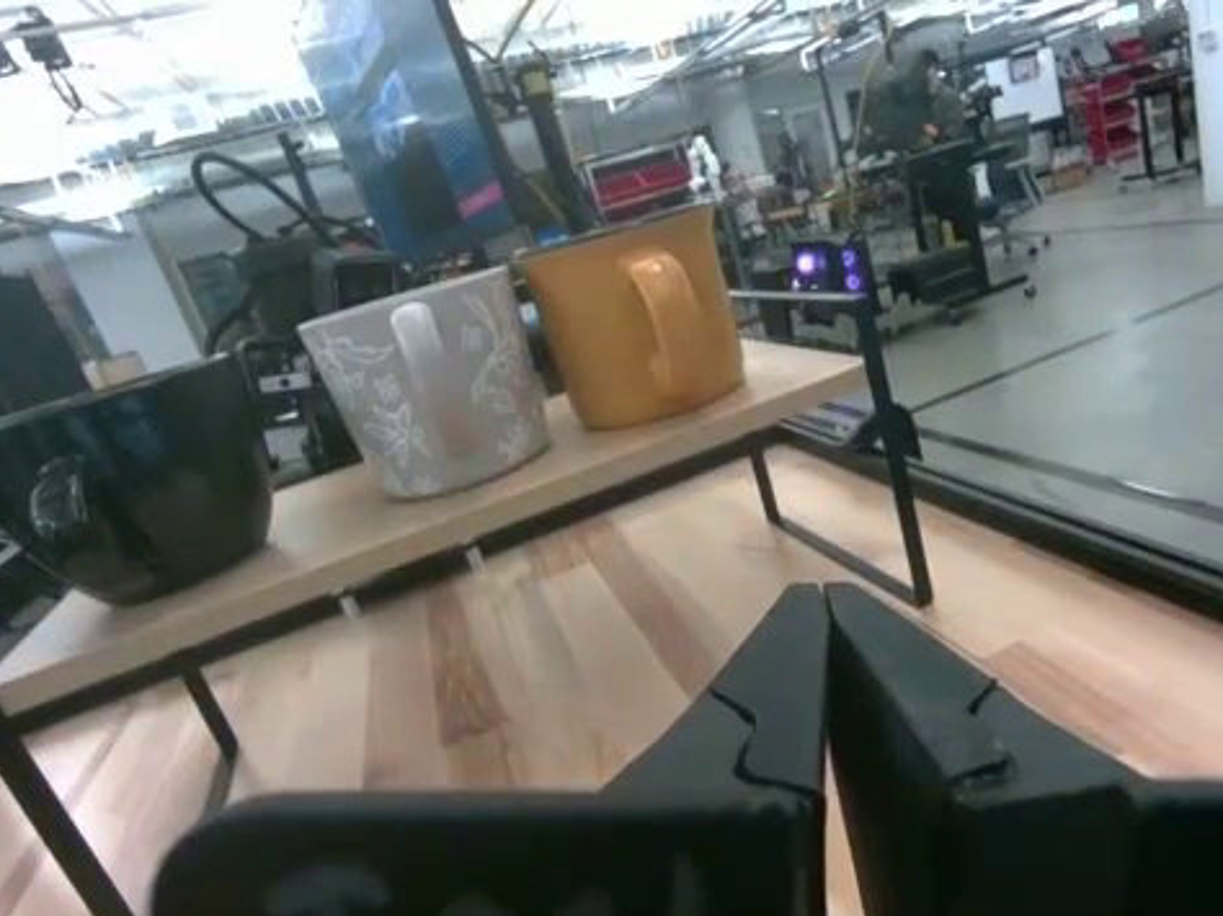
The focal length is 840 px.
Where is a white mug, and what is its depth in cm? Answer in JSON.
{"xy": [416, 352], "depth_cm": 33.4}
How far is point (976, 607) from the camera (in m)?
0.454
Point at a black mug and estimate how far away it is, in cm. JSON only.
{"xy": [119, 476], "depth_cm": 32.0}
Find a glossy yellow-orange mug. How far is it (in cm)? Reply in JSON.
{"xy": [628, 287], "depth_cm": 39.2}
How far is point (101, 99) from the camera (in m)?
3.825
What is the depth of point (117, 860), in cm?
43.4
